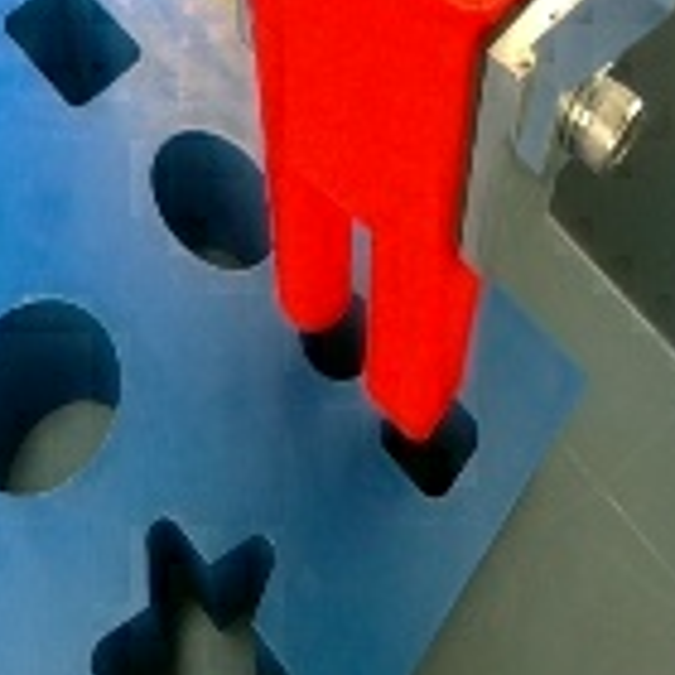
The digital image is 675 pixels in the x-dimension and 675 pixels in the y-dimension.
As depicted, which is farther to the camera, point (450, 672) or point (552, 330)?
point (552, 330)

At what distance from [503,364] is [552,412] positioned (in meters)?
0.017

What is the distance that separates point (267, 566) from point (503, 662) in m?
0.082

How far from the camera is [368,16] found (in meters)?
0.111

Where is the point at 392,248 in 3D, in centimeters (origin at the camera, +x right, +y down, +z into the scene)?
(1.0, -1.3, 13.9)

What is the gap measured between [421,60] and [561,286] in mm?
193

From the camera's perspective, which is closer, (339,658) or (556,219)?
(339,658)

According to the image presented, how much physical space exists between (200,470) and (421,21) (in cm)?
12.0

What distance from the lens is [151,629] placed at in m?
0.194

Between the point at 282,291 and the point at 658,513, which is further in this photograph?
the point at 658,513

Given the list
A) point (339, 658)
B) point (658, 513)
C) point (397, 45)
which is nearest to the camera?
point (397, 45)

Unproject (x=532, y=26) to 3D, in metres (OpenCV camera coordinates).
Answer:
(0.026, -0.031, 0.098)

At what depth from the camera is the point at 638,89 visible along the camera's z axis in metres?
0.259

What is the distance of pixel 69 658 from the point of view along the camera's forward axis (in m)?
0.178

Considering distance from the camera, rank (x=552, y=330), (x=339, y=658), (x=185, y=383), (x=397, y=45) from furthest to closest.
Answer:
(x=552, y=330) > (x=185, y=383) > (x=339, y=658) > (x=397, y=45)

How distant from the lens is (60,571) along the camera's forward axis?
18.5 cm

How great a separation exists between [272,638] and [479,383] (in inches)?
3.02

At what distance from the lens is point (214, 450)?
7.86 inches

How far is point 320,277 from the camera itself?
176 millimetres

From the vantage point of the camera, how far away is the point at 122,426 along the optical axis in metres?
0.200

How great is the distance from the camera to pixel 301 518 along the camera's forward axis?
0.195 meters

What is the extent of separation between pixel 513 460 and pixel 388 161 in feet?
0.329

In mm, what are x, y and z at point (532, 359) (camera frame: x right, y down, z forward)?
(56, 4, 218)
